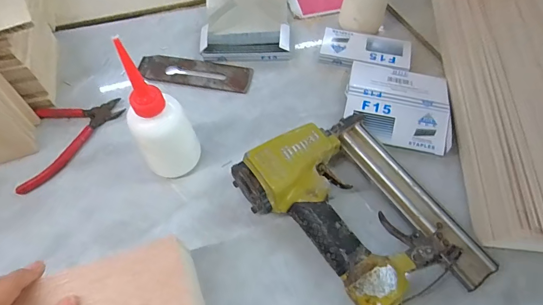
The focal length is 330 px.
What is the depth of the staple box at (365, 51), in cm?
47.3
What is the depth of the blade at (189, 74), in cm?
46.5
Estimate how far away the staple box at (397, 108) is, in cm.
42.4
